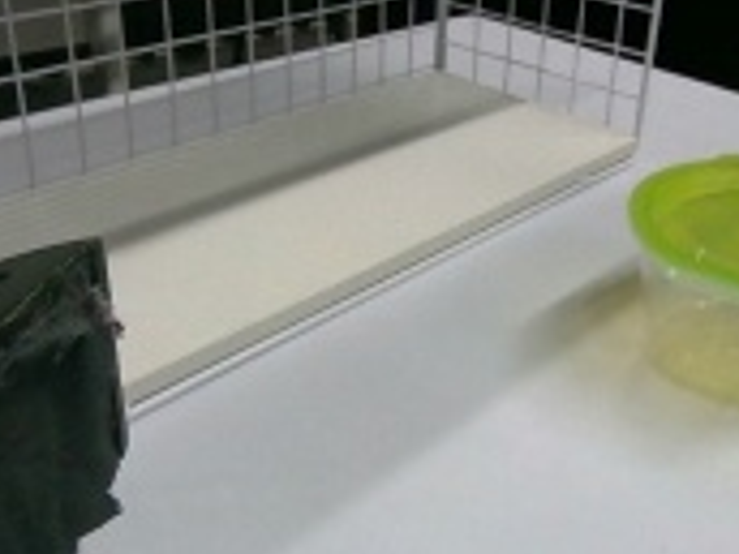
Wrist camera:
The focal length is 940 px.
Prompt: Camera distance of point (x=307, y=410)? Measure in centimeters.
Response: 33.6 centimeters.

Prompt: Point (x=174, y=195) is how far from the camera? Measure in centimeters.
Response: 44.7 centimeters.

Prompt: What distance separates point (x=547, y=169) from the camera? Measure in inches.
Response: 19.2 inches.

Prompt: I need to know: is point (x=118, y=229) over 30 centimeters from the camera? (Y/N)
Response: Y.

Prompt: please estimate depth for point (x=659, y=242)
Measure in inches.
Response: 13.1 inches.

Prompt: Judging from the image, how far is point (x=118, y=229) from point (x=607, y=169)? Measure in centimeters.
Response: 26.4 centimeters.

